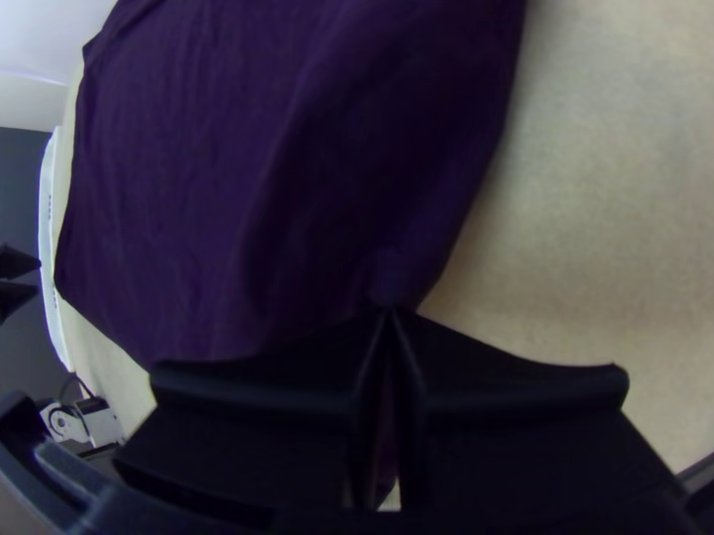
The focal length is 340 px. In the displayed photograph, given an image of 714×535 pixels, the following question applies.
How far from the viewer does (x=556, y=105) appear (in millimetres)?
95

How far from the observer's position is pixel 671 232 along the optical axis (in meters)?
0.079

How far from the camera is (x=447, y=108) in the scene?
0.100 meters

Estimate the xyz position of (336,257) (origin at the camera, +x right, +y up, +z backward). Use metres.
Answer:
(-0.007, 0.004, -0.122)

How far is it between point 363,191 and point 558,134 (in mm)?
72

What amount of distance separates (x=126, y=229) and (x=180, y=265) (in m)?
0.087

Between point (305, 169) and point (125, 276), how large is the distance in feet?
0.761

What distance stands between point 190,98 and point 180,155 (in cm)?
3.7

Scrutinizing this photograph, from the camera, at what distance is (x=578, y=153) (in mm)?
94

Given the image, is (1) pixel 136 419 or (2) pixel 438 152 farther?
(1) pixel 136 419

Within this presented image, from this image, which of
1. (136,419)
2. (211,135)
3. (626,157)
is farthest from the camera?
(136,419)

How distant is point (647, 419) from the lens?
0.087 m

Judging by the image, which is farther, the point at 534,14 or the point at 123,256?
the point at 123,256

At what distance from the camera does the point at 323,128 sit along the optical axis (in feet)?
0.349

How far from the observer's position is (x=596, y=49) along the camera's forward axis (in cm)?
8.2

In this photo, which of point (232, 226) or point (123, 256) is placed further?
point (123, 256)

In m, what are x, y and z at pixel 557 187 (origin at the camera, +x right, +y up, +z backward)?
(0.068, 0.026, -0.099)

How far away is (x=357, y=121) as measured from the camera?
10.4 cm

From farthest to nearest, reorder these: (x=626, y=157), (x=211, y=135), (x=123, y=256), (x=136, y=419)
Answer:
(x=136, y=419)
(x=123, y=256)
(x=211, y=135)
(x=626, y=157)

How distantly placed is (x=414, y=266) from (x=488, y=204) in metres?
0.034

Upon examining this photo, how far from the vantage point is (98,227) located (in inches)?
10.41

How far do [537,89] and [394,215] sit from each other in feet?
0.232

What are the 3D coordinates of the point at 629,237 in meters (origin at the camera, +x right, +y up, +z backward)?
(0.092, 0.007, -0.088)
